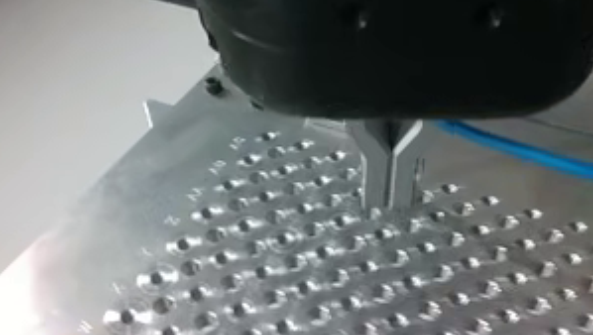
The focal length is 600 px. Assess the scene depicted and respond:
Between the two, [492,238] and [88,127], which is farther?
[88,127]

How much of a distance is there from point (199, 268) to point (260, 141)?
3.31 inches

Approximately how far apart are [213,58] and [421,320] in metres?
1.413

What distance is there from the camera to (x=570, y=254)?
0.259 m

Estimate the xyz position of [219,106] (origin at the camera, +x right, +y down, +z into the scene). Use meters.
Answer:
(-0.044, -0.035, 0.346)

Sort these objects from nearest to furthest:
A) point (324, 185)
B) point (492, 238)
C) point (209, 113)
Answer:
1. point (492, 238)
2. point (324, 185)
3. point (209, 113)

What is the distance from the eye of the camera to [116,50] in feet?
5.351

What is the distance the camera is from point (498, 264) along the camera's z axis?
0.257 meters

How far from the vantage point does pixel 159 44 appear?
64.50 inches

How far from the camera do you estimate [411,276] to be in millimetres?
255

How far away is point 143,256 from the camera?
0.887 feet

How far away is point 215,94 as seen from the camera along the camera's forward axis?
35.4cm

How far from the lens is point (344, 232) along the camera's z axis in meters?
0.274

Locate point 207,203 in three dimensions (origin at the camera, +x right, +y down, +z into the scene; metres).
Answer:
(-0.042, 0.017, 0.292)

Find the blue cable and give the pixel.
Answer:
(590,171)

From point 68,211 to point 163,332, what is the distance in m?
0.088

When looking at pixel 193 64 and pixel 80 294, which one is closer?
pixel 80 294

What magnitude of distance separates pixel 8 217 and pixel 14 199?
1.87 inches
